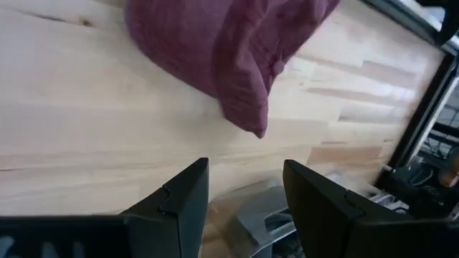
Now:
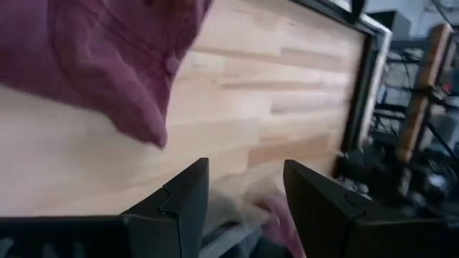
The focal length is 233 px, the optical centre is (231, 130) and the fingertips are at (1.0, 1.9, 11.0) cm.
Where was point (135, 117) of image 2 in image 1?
[252, 111]
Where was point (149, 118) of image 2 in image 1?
[263, 113]
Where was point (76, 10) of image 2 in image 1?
[246, 24]
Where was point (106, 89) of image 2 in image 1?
[240, 86]
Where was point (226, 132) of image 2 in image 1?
[299, 131]
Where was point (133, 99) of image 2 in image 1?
[259, 97]
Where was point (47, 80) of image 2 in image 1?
[198, 71]
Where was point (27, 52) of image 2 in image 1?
[197, 50]
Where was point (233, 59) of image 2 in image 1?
[321, 67]
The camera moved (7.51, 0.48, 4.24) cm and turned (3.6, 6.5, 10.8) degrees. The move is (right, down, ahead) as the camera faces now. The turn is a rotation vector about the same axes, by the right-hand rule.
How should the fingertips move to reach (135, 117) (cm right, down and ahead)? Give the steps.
Match in image 1: (252, 111)
Lens distortion: small
With the camera's turn undone = (252, 111) rotated by (-3.6, -6.5, -10.8) degrees = (223, 125)
Disparity in x = 223 - 135 = 88 px
Pixels from centre = 223 - 231 = -8 px
Depth = (focal length × move right - pixels from centre × move ahead) / disparity = (233 × 7.51 - (-8) × 4.24) / 88 = (1749.83 - (-33.92)) / 88 = 1783.75 / 88 = 20.3 cm
Right of the camera = (x - centre x) × depth / focal length = (135 - 231) × 20.3 / 233 = -8.4 cm
Down from the camera = (y - centre y) × depth / focal length = (117 - 130) × 20.3 / 233 = -1.1 cm
Offset = (right, down, depth) - fingertips = (-8.4, -1.1, 20.3) - (1.0, 1.9, 11.0) = (-9.4, -3.0, 9.3) cm
Between the fingers? no
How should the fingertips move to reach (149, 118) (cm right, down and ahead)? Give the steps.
Match in image 1: (263, 113)
Lens distortion: small
With the camera's turn undone = (263, 113) rotated by (-3.6, -6.5, -10.8) degrees = (234, 125)
Disparity in x = 234 - 149 = 85 px
Pixels from centre = 234 - 231 = 3 px
Depth = (focal length × move right - pixels from centre × move ahead) / disparity = (233 × 7.51 - 3 × 4.24) / 85 = (1749.83 - 12.72) / 85 = 1737.11 / 85 = 20.4 cm
Right of the camera = (x - centre x) × depth / focal length = (149 - 231) × 20.4 / 233 = -7.2 cm
Down from the camera = (y - centre y) × depth / focal length = (118 - 130) × 20.4 / 233 = -1.1 cm
Offset = (right, down, depth) - fingertips = (-7.2, -1.1, 20.4) - (1.0, 1.9, 11.0) = (-8.2, -3.0, 9.4) cm
Between the fingers? no
